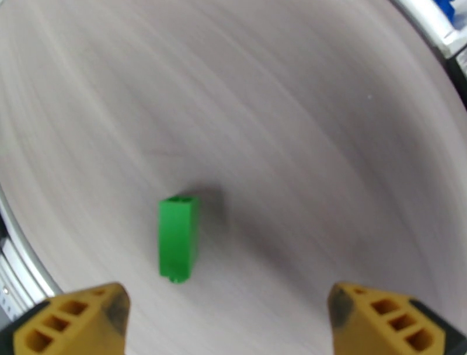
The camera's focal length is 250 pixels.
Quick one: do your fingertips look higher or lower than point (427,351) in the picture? Higher
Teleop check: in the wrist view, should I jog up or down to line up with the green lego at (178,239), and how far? Up 0.9 cm
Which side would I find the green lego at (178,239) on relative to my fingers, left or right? Left
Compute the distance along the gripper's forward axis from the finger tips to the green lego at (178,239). 2.8 cm
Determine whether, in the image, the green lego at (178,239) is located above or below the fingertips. Above
